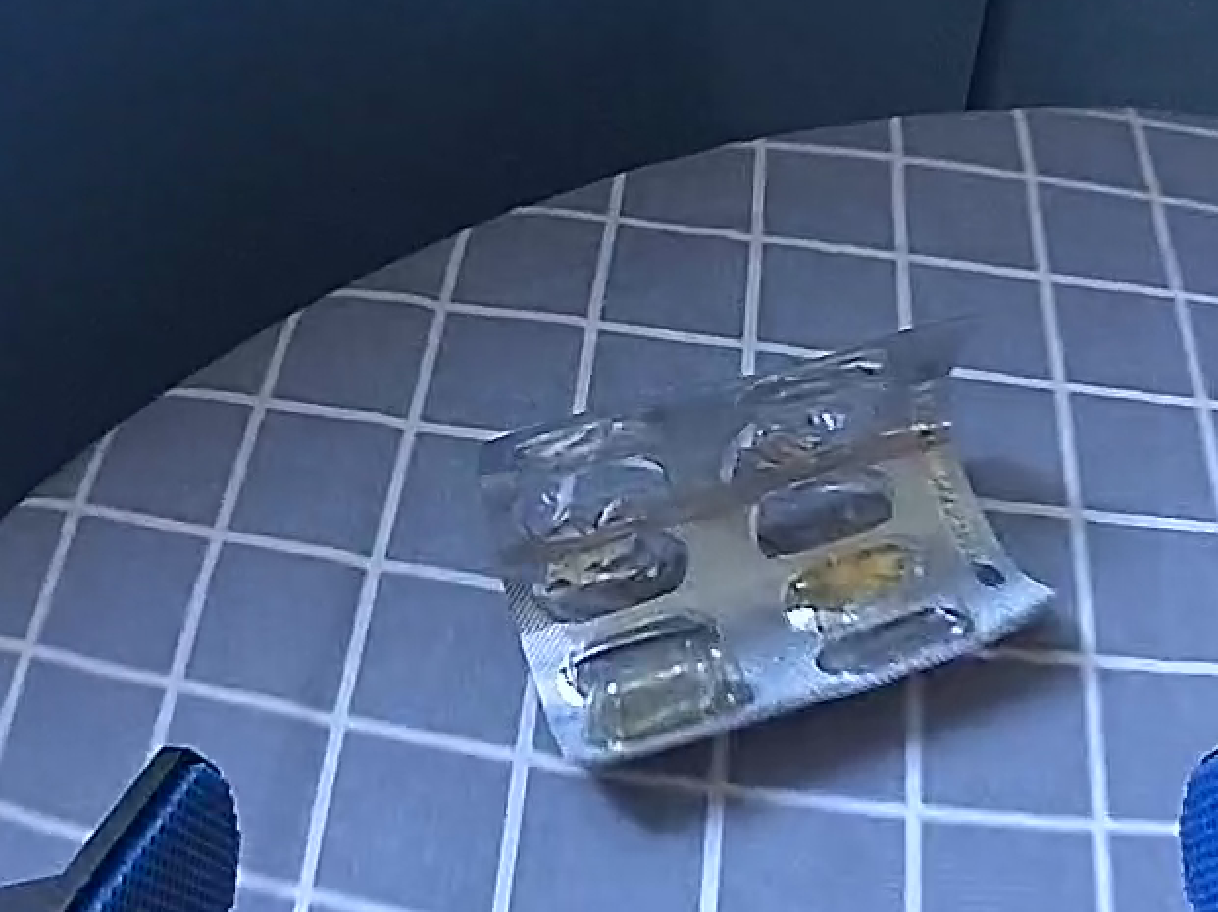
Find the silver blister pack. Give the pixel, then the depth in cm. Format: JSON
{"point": [752, 557], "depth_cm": 17.1}

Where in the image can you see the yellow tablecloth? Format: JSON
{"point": null}

